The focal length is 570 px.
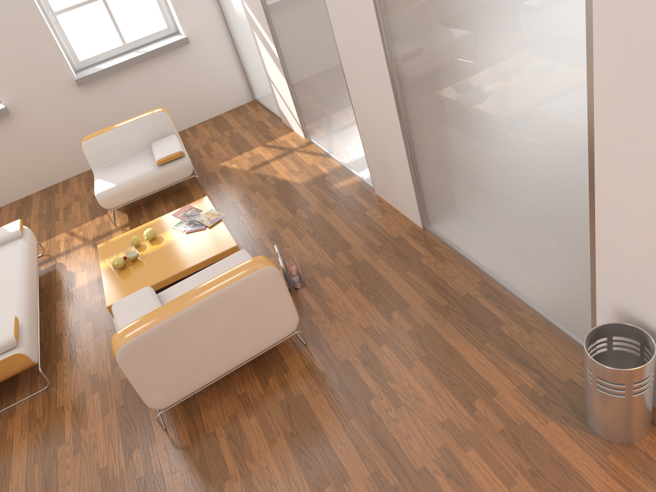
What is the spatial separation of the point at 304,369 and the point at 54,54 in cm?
494

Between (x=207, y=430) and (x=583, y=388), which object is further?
(x=207, y=430)

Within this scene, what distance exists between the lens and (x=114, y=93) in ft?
21.5

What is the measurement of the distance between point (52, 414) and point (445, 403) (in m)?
2.34

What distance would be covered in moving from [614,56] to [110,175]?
4700 mm

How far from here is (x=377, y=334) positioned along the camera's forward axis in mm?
3220

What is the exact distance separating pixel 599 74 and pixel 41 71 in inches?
236

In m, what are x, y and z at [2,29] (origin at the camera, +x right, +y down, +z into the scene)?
(-3.36, -2.23, 5.85)

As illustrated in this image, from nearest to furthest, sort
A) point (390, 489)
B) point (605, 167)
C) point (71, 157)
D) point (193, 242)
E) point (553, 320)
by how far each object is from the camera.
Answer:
point (605, 167)
point (390, 489)
point (553, 320)
point (193, 242)
point (71, 157)

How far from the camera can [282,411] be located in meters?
2.95

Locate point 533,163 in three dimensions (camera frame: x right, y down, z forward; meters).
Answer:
(0.89, -0.36, 2.46)

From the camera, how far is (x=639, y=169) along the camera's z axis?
1902 millimetres

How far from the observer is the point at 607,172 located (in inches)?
80.4

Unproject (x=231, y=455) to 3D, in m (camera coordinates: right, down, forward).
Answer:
(-0.48, 1.04, 2.82)

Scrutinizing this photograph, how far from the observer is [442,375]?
2.86 m

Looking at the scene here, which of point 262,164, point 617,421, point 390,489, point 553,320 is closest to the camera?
point 617,421

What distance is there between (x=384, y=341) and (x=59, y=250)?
11.5 feet

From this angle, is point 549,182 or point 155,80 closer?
point 549,182

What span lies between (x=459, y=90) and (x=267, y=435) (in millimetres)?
1947

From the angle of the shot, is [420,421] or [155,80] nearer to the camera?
[420,421]

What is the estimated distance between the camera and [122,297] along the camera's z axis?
3982mm

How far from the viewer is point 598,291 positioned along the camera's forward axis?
242cm

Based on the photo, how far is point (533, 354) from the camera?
2.81 m
